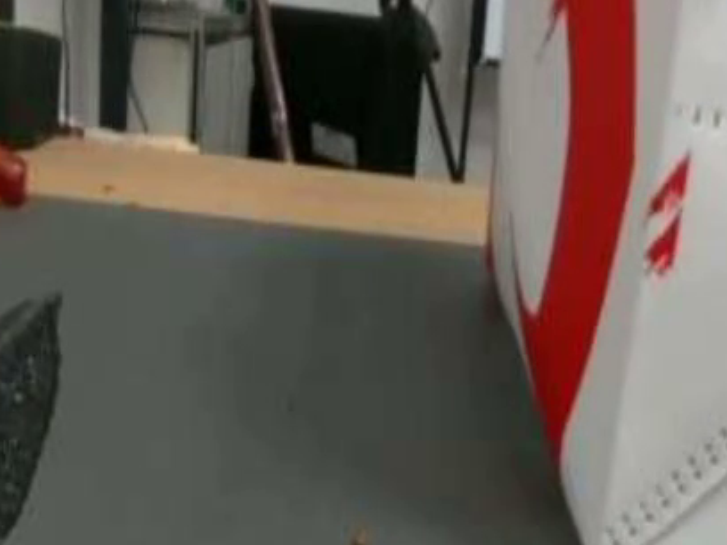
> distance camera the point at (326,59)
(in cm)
252.5 cm
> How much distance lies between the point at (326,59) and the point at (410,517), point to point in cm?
236.1 cm
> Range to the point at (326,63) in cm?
252.6 cm
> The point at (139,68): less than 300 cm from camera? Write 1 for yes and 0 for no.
1
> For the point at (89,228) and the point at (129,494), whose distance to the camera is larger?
the point at (89,228)
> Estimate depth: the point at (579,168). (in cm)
22.8 cm
